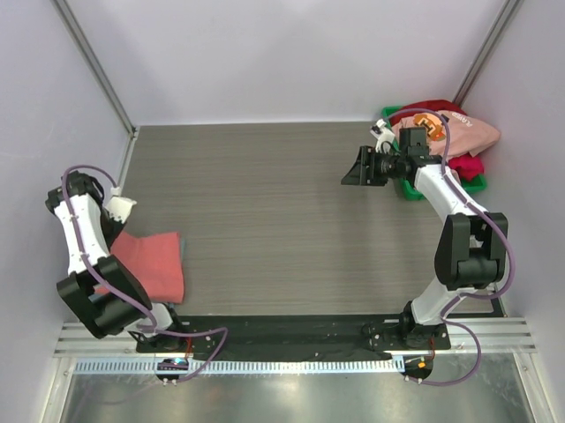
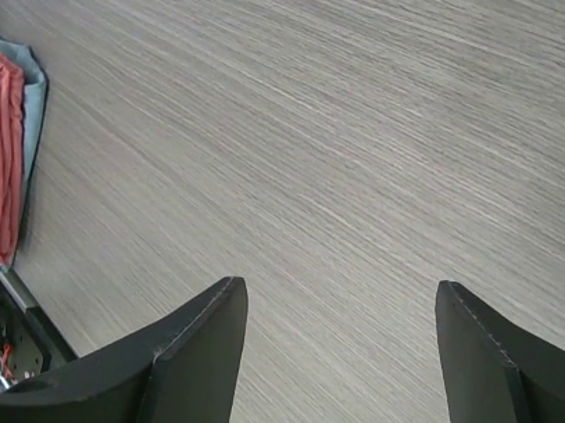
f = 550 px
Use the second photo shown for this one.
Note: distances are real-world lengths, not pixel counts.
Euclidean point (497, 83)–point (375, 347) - 0.16 m
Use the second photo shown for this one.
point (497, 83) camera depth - 0.26 m
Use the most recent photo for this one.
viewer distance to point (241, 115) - 0.38 m
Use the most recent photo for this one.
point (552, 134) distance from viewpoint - 0.24 m
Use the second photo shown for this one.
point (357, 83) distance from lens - 0.32 m
